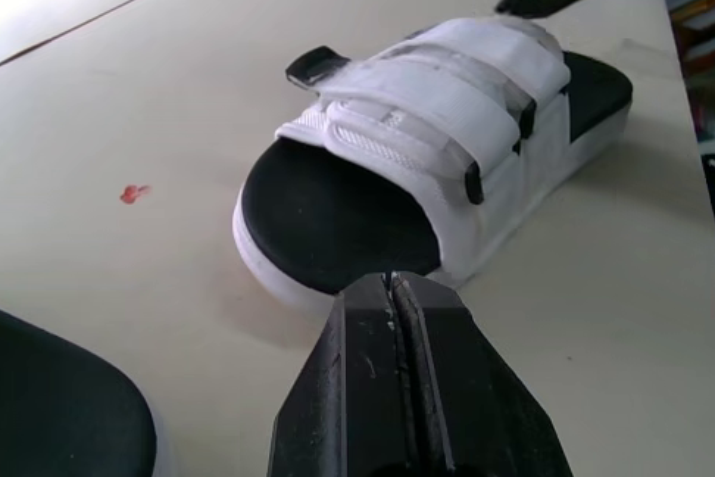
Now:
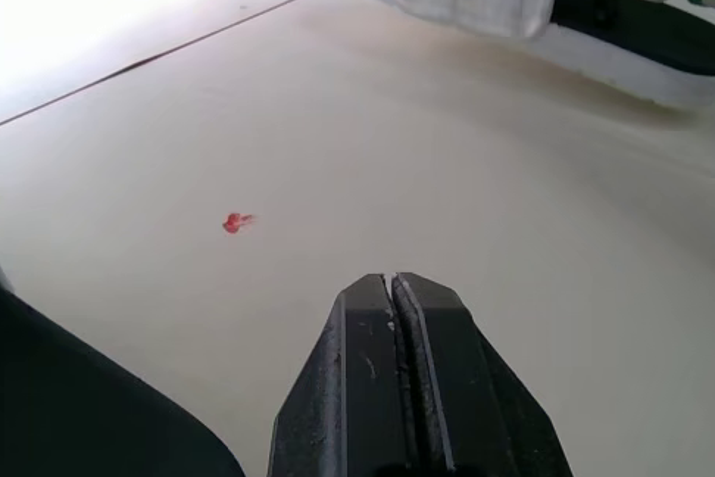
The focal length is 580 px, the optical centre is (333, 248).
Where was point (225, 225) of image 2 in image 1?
[122, 197]
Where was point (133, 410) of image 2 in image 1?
[39, 357]
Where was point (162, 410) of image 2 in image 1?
[66, 355]
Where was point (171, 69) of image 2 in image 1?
[60, 54]
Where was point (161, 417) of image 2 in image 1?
[65, 360]
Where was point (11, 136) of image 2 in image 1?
out of view
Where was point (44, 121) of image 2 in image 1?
out of view
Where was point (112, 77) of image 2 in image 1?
out of view
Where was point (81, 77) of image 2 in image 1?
out of view
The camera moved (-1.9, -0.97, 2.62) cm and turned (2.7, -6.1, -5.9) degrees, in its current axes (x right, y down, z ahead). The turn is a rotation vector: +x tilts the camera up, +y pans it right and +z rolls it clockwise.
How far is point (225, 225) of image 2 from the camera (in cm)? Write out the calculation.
In image 1: (122, 197)
Lens distortion: small
With the camera's turn undone = (122, 197) rotated by (-2.7, 6.1, 5.9) degrees = (195, 208)
Parallax in x = 195 - 225 = -30 px
Pixels from centre = 195 - 333 = -138 px
Depth = (focal length * move right - pixels from centre * move ahead) / parallax = (580 * (-1.9) - (-138) * 2.62) / (-30) = (-1102 - (-361.56)) / (-30) = -740.44 / (-30) = 24.7 cm
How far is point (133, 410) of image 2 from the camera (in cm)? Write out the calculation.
In image 1: (39, 357)
Lens distortion: small
With the camera's turn undone = (39, 357) rotated by (-2.7, 6.1, 5.9) degrees = (100, 353)
Parallax in y = 353 - 410 = -57 px
Pixels from centre = 353 - 248 = 105 px
Depth = (focal length * move down - pixels from centre * move ahead) / parallax = (580 * (-0.97) - 105 * 2.62) / (-57) = (-562.6 - 275.1) / (-57) = -837.7 / (-57) = 14.7 cm
